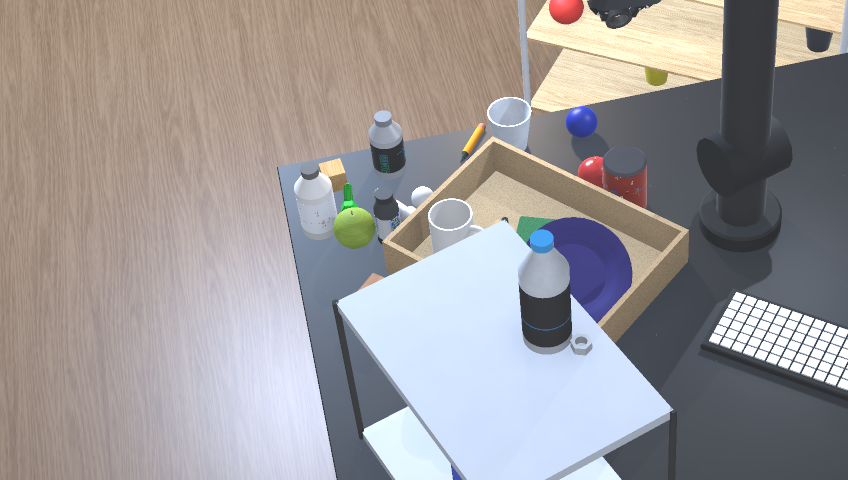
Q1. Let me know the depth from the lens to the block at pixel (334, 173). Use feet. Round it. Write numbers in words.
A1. ten feet

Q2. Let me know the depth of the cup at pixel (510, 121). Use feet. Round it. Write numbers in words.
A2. ten feet

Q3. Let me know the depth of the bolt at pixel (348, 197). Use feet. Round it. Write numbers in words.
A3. ten feet

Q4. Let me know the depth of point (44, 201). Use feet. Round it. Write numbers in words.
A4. thirteen feet

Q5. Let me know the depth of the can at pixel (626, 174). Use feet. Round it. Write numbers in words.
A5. nine feet

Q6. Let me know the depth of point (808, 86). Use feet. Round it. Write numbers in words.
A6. ten feet

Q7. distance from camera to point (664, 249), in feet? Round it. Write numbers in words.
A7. nine feet

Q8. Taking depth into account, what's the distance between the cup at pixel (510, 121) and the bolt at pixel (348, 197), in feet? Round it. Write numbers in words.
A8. one foot

